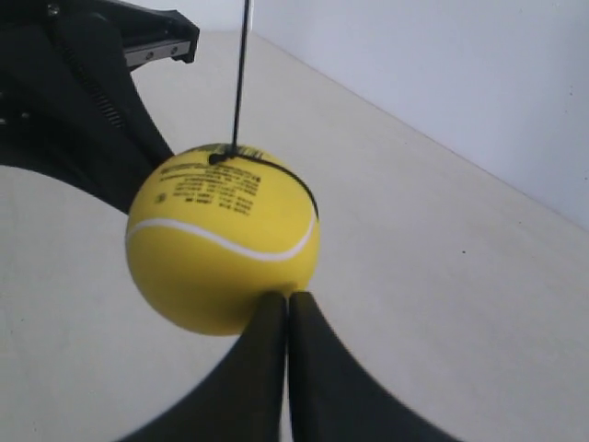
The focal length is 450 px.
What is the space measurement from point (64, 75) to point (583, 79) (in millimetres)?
430

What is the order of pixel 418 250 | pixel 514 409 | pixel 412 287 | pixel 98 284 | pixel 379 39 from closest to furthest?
1. pixel 514 409
2. pixel 98 284
3. pixel 412 287
4. pixel 418 250
5. pixel 379 39

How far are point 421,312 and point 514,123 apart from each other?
10.35 inches

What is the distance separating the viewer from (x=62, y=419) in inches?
9.16

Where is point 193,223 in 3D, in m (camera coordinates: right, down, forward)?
(-0.024, 0.005, 0.107)

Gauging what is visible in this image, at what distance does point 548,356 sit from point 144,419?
0.256m

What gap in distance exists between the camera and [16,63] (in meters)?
0.130

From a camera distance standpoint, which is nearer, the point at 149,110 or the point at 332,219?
the point at 332,219

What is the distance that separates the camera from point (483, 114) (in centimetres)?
51.1

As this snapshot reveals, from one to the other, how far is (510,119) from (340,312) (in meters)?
0.304

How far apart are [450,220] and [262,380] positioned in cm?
39.2

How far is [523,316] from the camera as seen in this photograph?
1.096 feet

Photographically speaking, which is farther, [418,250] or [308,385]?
[418,250]

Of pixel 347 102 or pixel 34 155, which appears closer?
pixel 34 155

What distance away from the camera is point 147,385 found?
10.02 inches

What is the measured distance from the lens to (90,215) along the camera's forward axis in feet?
1.241

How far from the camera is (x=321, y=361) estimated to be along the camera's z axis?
82 millimetres

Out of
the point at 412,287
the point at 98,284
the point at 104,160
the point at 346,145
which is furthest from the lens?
the point at 346,145

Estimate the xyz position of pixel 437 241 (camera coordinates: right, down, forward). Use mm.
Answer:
(128, 35, 403)

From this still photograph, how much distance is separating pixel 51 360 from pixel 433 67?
49.5 cm

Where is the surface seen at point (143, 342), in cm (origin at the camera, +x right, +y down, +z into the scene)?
(-9.1, 8.5, 27.8)

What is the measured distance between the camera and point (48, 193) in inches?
15.59

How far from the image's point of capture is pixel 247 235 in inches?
4.24
